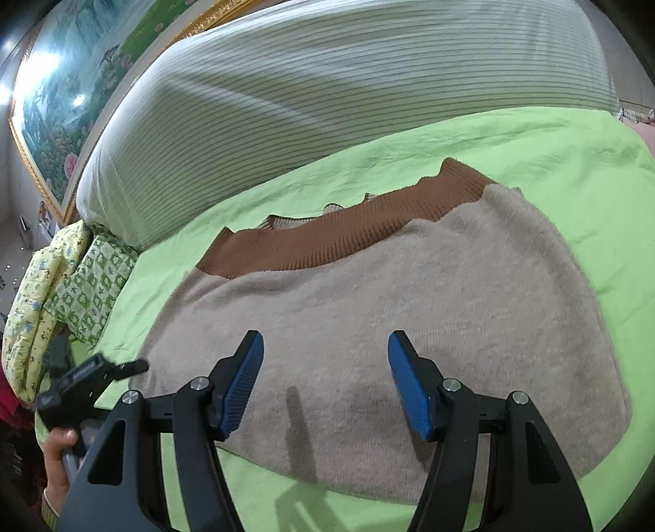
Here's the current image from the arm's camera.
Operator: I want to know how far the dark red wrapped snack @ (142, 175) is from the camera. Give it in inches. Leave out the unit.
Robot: no dark red wrapped snack in view
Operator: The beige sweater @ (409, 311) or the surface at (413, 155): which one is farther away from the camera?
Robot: surface at (413, 155)
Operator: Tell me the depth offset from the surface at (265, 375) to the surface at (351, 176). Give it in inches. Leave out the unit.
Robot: 7.6
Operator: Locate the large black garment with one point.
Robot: not in view
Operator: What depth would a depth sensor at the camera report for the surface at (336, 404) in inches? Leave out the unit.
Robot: 5.2
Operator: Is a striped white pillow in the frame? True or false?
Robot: true
